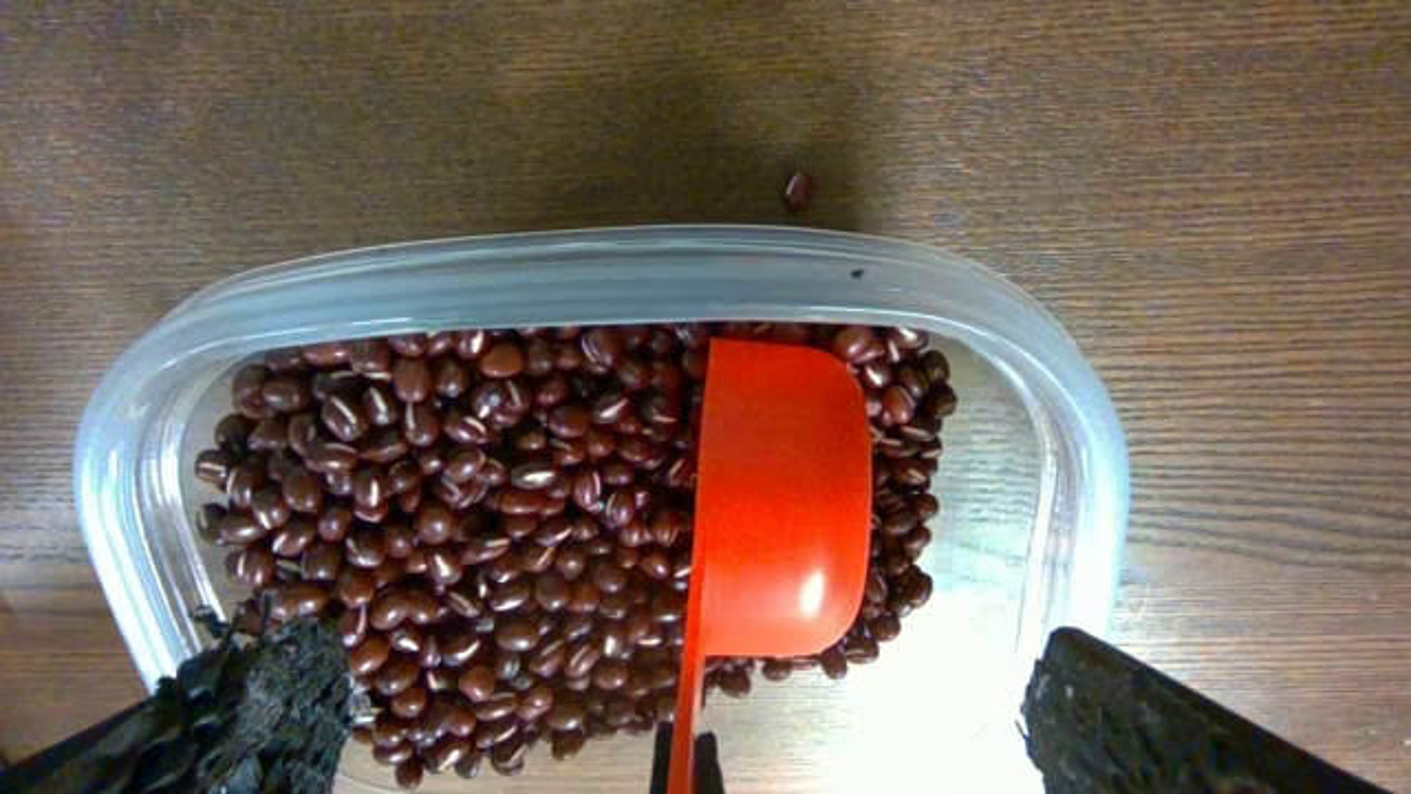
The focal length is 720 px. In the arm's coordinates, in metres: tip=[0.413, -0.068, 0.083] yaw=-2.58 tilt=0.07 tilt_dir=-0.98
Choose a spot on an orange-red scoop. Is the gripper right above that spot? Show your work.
Orange-red scoop: pixel (770, 486)
Spot straight below the gripper: (699, 571)
Offset right in the image ≈ 0.010 m
Offset up in the image ≈ 0.012 m
Image right, in the arm's axes = (cos(yaw), sin(yaw)) = (cos(-2.58), sin(-2.58)) = (-0.846, -0.533)
Image up, in the arm's axes = (-sin(yaw), cos(yaw)) = (0.533, -0.846)
Move = offset right × image right + offset up × image up = 0.010 × (-0.846, -0.533) + 0.012 × (0.533, -0.846) = (-0.002, -0.015) m
Goal = tip + move = (0.413, -0.068) + (-0.002, -0.015) = (0.411, -0.083) m
Length of the move = √((-0.002)² + (-0.015)²) = 0.015 m
Lined up (within 0.02 m)? 0.015 < 0.02, so yes
